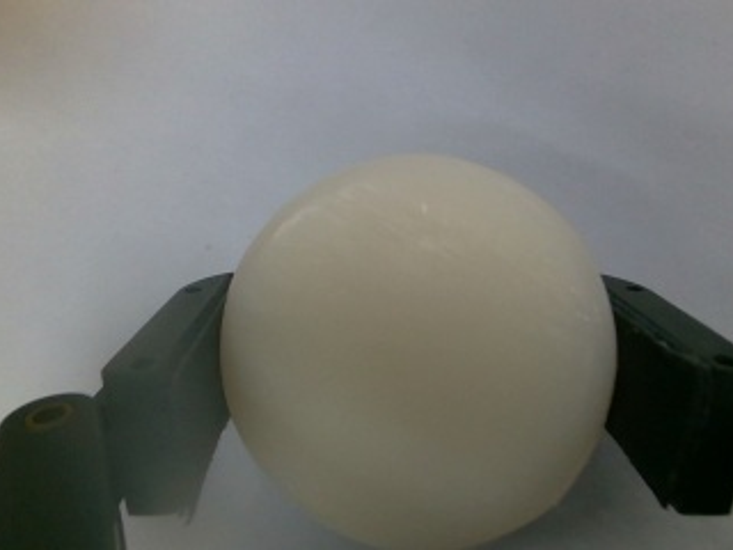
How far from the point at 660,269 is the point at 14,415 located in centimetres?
12.2

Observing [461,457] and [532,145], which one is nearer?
[461,457]

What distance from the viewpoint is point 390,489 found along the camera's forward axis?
0.251 feet

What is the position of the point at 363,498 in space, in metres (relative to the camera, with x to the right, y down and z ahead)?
(-0.001, 0.035, 0.078)

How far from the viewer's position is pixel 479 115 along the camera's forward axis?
0.120 metres

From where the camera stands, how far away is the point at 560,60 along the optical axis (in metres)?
0.118

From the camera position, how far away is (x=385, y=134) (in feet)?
0.401

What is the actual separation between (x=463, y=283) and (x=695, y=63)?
0.090 meters

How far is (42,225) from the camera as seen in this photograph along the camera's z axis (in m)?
0.132

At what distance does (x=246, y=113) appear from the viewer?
0.127 metres

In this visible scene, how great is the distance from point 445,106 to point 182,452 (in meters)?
0.095

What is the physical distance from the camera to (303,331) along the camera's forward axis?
7.6cm

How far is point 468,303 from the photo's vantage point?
0.073m

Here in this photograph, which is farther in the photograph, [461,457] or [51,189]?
[51,189]

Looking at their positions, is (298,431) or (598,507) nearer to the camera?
(298,431)

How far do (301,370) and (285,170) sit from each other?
6.4 cm

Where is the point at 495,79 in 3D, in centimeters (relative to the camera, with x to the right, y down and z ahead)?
(3.1, -4.7, 12.0)

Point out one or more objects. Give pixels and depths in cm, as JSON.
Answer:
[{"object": "smooth cream-white ball", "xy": [418, 349], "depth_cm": 7.4}]
